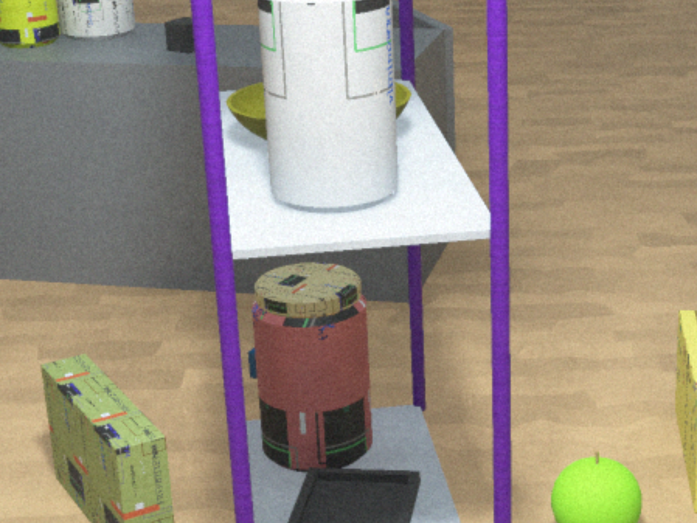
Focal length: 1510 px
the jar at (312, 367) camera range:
1.14 m
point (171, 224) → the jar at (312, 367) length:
0.45 m
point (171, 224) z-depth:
1.55 m
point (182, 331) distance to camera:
1.47 m
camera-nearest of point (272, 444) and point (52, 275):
point (272, 444)
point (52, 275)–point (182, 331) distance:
0.21 m
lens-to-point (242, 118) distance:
1.00 m
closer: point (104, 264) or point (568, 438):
point (568, 438)
